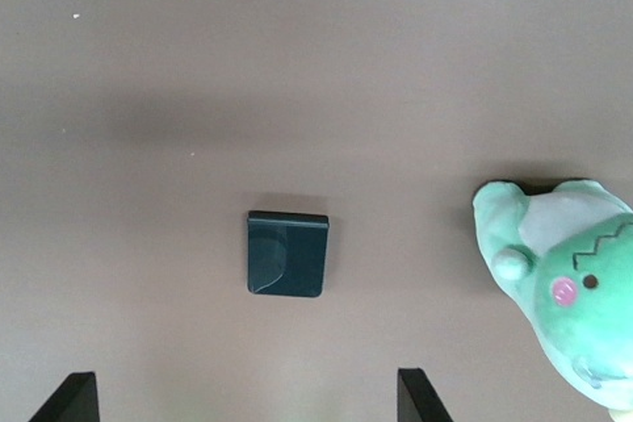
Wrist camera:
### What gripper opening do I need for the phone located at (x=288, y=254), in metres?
I'd estimate 0.071 metres.

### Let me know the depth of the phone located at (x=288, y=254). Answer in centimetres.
It's roughly 45.5 centimetres from the lens.

